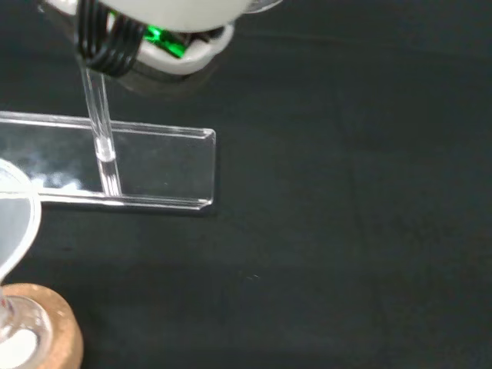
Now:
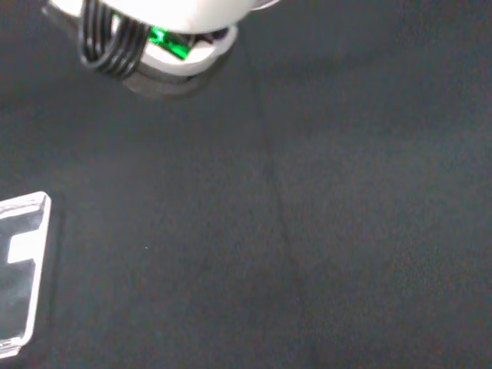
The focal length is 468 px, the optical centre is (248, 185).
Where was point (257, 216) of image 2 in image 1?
[338, 176]
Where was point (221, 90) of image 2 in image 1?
[318, 103]
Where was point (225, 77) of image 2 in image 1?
[320, 96]
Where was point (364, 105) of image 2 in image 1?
[403, 138]
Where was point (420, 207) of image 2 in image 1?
[427, 196]
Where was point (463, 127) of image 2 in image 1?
[454, 166]
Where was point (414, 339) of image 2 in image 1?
[417, 251]
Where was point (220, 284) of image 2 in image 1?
[317, 203]
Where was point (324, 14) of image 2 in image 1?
[383, 81]
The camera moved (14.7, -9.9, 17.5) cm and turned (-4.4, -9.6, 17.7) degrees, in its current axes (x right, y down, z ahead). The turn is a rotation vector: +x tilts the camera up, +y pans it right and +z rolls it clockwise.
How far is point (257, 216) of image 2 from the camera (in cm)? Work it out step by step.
In image 1: (338, 176)
Lens distortion: small
Corrected for the turn = (338, 176) rotated by (4.4, 9.6, -17.7) degrees = (409, 98)
Shift in x = 409 - 257 = 152 px
Pixels from centre = 409 - 248 = 161 px
Depth = (focal length * move right - pixels from centre * move ahead) / shift = (468 * 14.7 - 161 * 17.5) / 152 = (6879.6 - 2817.5) / 152 = 4062.1 / 152 = 26.7 cm
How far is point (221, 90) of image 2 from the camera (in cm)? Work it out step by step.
In image 1: (318, 103)
Lens distortion: small
Corrected for the turn = (318, 103) rotated by (4.4, 9.6, -17.7) degrees = (366, 31)
Shift in x = 366 - 221 = 145 px
Pixels from centre = 366 - 248 = 118 px
Depth = (focal length * move right - pixels from centre * move ahead) / shift = (468 * 14.7 - 118 * 17.5) / 145 = (6879.6 - 2065) / 145 = 4814.6 / 145 = 33.2 cm
